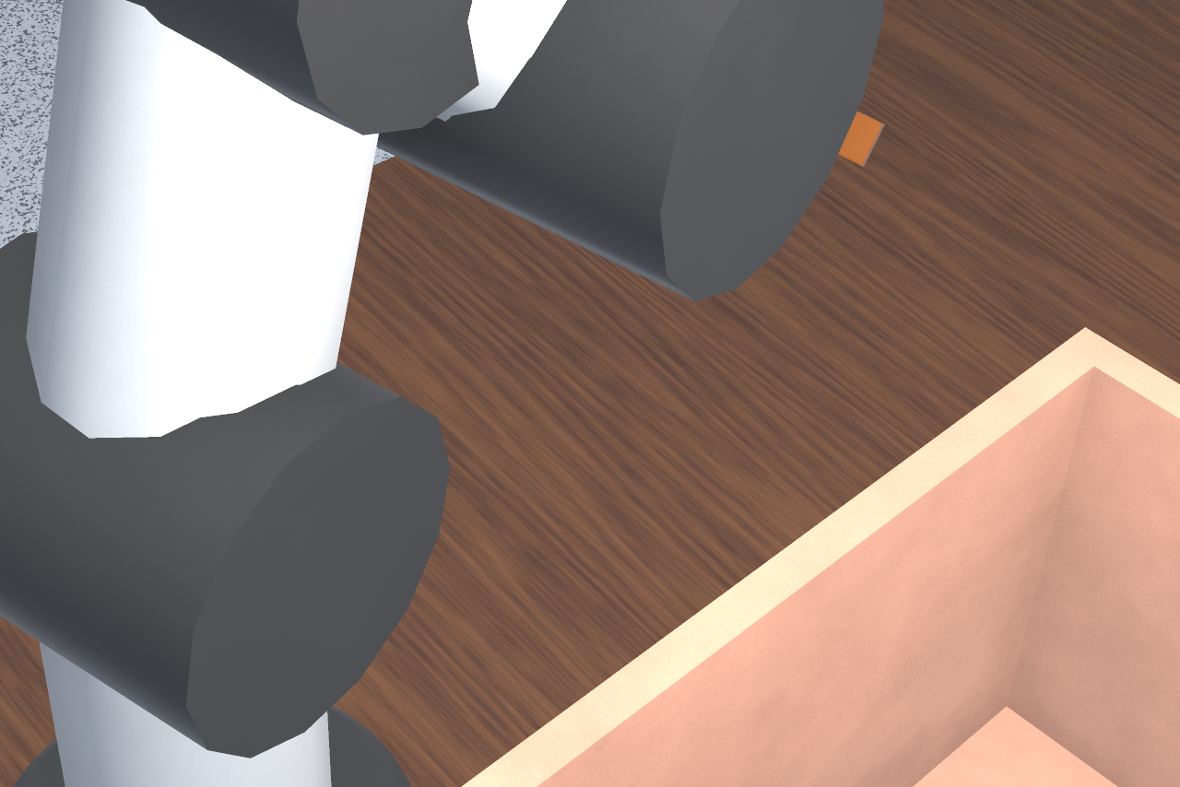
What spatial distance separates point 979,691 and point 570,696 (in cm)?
14.7

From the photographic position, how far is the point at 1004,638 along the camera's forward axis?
0.798m

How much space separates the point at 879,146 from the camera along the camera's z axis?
43.03 inches

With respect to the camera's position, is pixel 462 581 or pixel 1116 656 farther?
pixel 462 581

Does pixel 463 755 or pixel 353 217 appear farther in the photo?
pixel 463 755

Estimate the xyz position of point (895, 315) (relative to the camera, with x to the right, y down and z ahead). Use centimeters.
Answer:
(13.3, -3.4, 100.2)

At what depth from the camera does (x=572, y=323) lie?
98.9 centimetres

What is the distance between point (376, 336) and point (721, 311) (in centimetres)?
15.0

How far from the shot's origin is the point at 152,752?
2.124 feet

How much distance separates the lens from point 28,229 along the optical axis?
6.532 ft

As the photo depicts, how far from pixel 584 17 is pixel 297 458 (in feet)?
0.424

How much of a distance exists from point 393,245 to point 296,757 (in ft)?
1.261

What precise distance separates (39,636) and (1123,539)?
350 millimetres

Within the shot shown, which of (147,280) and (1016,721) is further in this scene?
(1016,721)

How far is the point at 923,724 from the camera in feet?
2.573

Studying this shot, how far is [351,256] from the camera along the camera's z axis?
0.587 meters

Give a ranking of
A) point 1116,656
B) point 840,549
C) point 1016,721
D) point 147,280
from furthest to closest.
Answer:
point 1016,721
point 1116,656
point 840,549
point 147,280

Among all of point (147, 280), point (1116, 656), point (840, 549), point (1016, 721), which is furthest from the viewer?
point (1016, 721)

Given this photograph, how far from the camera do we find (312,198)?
1.836ft

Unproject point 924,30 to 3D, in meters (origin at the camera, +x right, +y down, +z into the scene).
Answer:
(0.169, -0.184, 1.167)

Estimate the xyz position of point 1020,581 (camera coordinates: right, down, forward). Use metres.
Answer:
(0.146, 0.064, 0.780)

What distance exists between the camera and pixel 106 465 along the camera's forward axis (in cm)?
57.8
